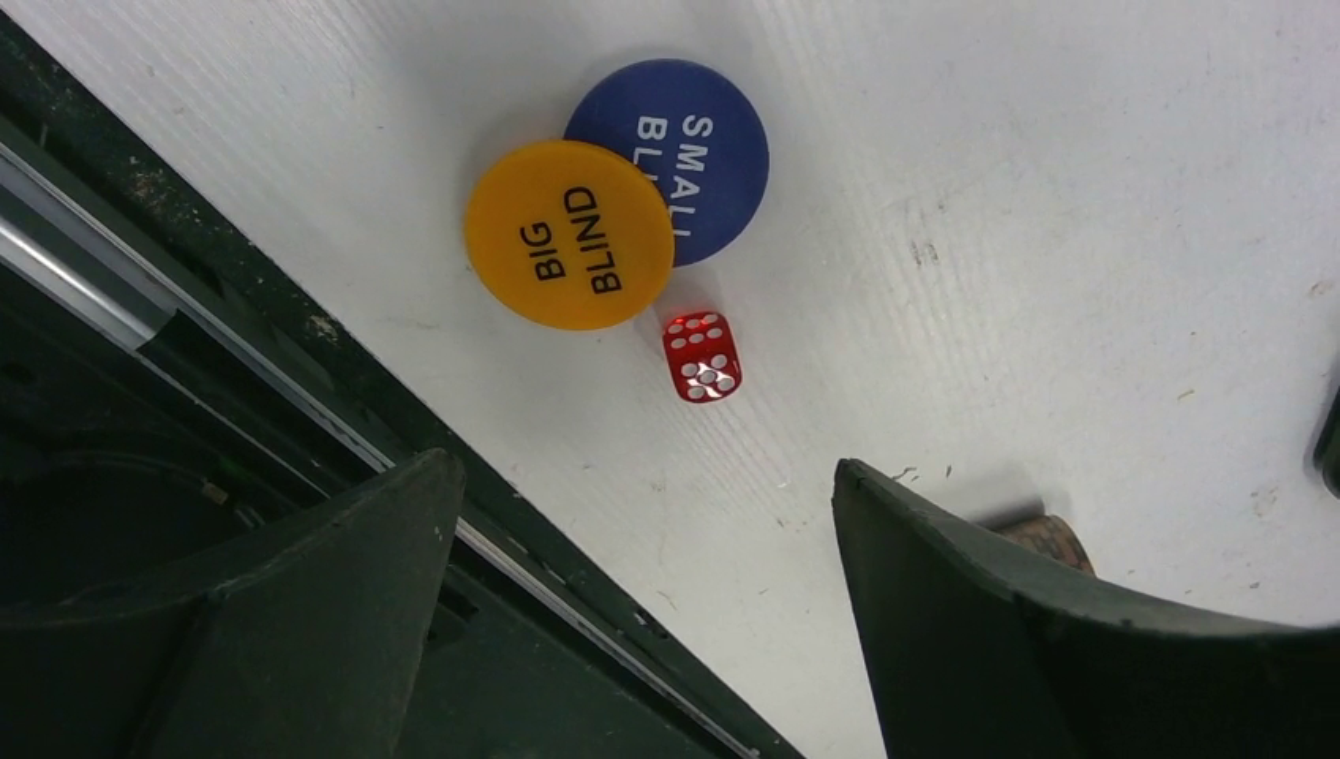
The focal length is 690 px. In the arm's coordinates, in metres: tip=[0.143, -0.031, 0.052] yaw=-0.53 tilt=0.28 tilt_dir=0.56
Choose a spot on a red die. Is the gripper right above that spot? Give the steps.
Red die: pixel (700, 343)
Going straight down, the gripper lands at: (626, 347)
Gap right in the image ≈ 0.017 m
Gap up in the image ≈ 0.008 m
Image right, in the arm's axes = (cos(yaw), sin(yaw)) = (cos(-0.53), sin(-0.53)) = (0.863, -0.506)
Image up, in the arm's axes = (-sin(yaw), cos(yaw)) = (0.506, 0.863)
Move = gap right × image right + gap up × image up = 0.017 × (0.863, -0.506) + 0.008 × (0.506, 0.863) = (0.019, -0.002) m
Target = tip + move = (0.143, -0.031) + (0.019, -0.002) = (0.162, -0.033) m
Length of the move = √(0.019² + (-0.002)²) = 0.019 m
Lined up (within 0.02 m)? 0.019 < 0.02, so yes
